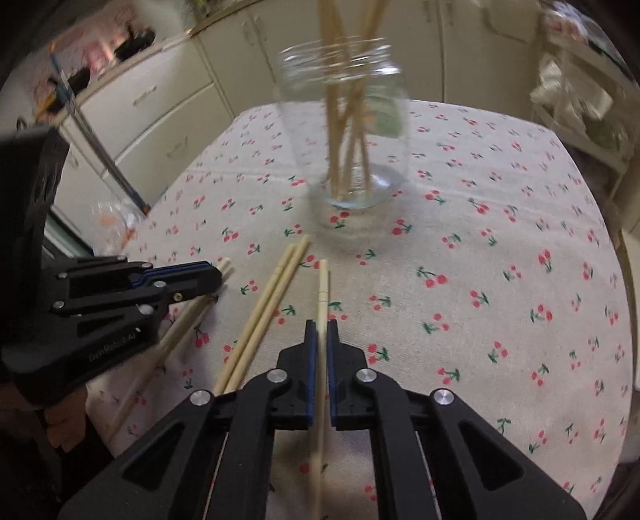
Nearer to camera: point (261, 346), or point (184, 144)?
Between point (261, 346) and point (184, 144), the one that comes first in depth is point (261, 346).
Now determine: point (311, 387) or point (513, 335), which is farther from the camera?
In this photo, of point (311, 387) and point (513, 335), the more distant one is point (513, 335).
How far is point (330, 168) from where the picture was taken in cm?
The distance from the camera to point (330, 168) comes out to 16.1 centimeters.
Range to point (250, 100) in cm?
The camera sees point (250, 100) at a depth of 104.2 centimeters.
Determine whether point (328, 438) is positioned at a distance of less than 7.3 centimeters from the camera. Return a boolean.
False
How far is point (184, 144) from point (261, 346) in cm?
Taking depth into account, point (184, 144) and point (261, 346) are 126.0 centimeters apart.
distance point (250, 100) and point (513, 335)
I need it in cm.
As the crow flies, point (250, 100) to point (513, 335) is 140.5 centimeters.
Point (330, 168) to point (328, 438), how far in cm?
The 3D distance between point (330, 168) and point (328, 438) comes to 16.5 centimeters.
